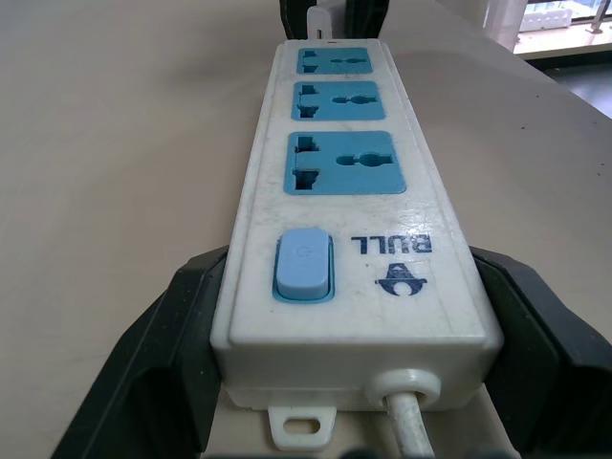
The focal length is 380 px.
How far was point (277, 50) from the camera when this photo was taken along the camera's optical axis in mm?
186

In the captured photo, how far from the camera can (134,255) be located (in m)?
0.14

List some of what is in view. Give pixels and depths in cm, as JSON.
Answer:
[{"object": "long white plastic power strip", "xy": [349, 207], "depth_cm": 9.7}]

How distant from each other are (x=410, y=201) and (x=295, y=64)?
0.10 meters

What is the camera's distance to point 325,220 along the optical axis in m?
0.09

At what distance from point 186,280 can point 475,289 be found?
0.06m

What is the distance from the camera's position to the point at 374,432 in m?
0.09

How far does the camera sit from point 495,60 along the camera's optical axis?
24.2cm

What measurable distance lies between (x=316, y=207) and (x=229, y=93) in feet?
0.52

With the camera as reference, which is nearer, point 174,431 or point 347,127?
point 174,431

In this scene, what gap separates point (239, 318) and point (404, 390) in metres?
0.04

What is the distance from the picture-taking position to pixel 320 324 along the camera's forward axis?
2.86 inches

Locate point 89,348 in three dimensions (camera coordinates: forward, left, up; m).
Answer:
(0.110, 0.064, -0.035)

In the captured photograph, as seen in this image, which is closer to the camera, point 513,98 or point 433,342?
point 433,342

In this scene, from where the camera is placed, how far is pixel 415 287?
78mm

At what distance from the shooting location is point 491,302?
77 mm

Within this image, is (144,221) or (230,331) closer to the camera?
(230,331)

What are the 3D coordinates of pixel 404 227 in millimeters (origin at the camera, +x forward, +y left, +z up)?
(91, -24, 1)
